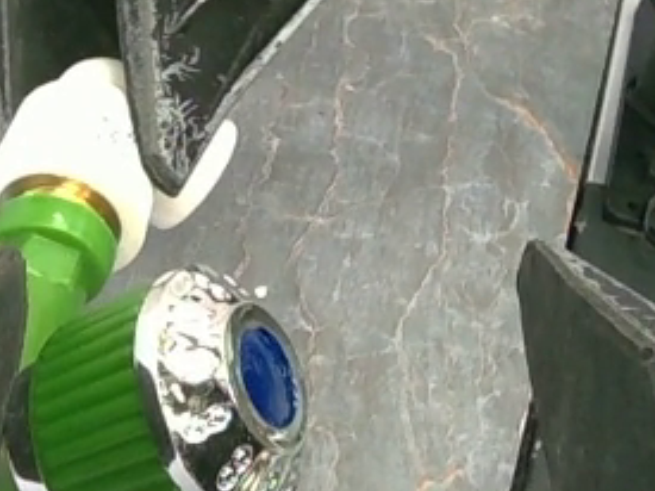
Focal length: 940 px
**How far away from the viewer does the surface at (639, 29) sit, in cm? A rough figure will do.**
63

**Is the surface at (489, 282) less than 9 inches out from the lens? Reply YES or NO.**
NO

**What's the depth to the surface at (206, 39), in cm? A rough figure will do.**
22

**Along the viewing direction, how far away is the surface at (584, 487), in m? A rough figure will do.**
0.12

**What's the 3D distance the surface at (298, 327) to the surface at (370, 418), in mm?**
60

